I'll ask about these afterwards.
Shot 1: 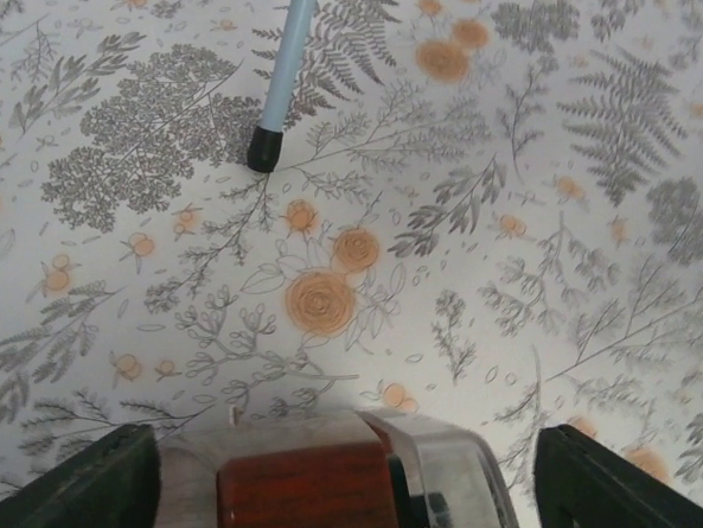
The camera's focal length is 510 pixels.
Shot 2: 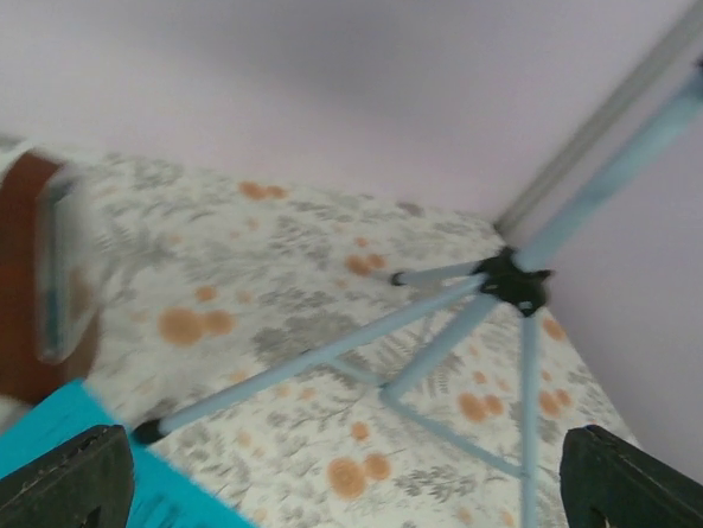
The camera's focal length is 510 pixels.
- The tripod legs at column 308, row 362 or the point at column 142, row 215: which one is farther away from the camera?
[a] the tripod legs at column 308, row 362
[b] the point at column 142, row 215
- [b]
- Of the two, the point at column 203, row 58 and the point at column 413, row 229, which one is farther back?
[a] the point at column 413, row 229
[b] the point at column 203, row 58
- [a]
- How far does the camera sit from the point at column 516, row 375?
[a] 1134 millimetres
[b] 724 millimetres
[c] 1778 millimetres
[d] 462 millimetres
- [b]
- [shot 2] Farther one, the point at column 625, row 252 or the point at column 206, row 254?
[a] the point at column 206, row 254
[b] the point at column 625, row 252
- [b]
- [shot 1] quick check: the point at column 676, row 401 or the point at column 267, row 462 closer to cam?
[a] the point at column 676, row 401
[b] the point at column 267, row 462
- [b]
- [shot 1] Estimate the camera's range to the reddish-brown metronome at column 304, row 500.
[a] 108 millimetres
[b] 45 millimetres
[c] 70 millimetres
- [c]
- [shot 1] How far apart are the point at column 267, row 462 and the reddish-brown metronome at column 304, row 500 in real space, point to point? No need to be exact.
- 7 millimetres.
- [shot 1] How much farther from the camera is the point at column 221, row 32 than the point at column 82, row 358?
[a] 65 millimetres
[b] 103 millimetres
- [b]
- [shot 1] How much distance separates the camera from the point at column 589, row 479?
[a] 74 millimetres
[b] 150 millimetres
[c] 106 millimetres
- [a]
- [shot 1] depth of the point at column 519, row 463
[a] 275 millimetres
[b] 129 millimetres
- [a]
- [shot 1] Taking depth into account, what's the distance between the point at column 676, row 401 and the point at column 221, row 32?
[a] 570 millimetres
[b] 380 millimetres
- [b]
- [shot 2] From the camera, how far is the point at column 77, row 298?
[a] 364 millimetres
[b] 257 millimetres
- [a]
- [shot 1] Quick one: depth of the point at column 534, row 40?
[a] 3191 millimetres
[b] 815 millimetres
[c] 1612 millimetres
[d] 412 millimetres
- [d]
